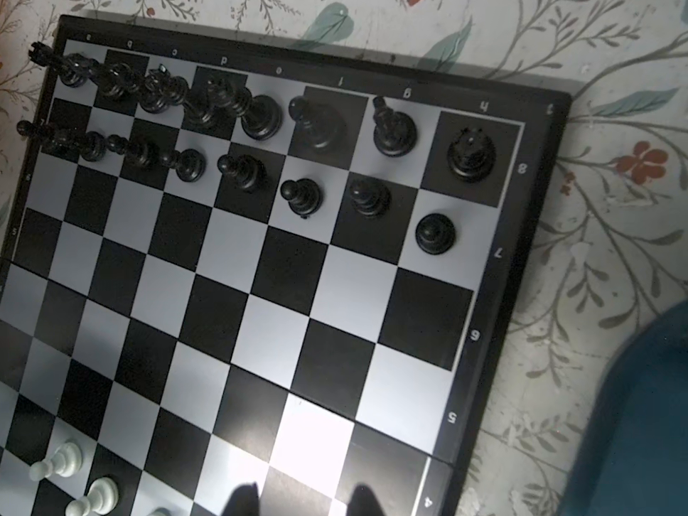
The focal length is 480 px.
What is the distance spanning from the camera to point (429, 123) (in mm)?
203

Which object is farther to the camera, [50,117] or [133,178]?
[50,117]

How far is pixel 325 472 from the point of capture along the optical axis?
8.20 inches

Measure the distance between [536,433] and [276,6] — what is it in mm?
224

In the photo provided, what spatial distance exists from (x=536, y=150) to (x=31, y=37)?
31.6cm

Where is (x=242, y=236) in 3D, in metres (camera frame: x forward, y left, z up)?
(0.226, 0.050, 0.010)

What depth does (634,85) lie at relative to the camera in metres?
0.197

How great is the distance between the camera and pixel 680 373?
0.185 metres

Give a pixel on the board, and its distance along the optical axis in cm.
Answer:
[274, 304], 21.9 cm

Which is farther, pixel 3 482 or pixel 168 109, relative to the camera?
pixel 3 482

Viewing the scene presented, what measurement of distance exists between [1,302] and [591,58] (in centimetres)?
32.8

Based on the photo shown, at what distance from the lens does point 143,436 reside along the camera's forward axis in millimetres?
236

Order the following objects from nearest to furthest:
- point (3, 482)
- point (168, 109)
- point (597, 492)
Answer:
point (597, 492)
point (168, 109)
point (3, 482)

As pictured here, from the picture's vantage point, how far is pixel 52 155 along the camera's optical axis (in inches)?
10.42

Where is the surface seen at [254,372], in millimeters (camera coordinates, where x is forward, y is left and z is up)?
(220, 43, -49)

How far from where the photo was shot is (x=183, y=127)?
9.41 inches

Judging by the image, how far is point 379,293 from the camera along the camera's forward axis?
0.205 meters

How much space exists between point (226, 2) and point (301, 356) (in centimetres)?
18.2
